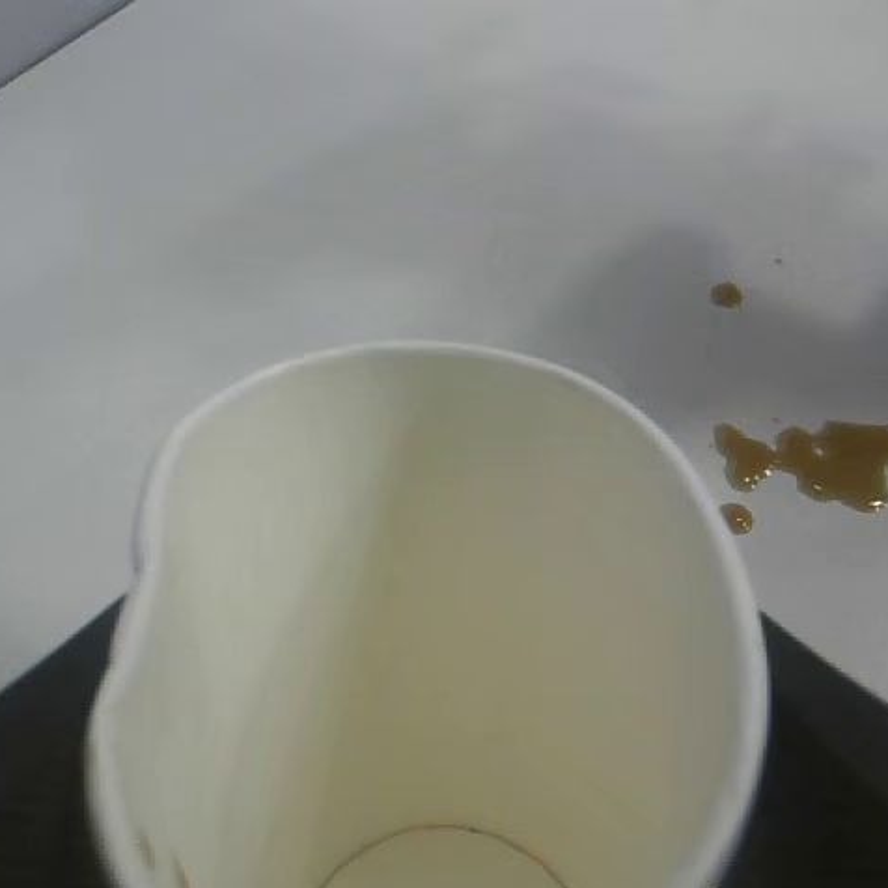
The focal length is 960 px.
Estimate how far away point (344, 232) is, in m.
0.295
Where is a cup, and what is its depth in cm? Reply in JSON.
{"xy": [474, 596], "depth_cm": 16.3}
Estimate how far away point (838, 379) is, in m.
0.260
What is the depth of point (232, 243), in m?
0.293
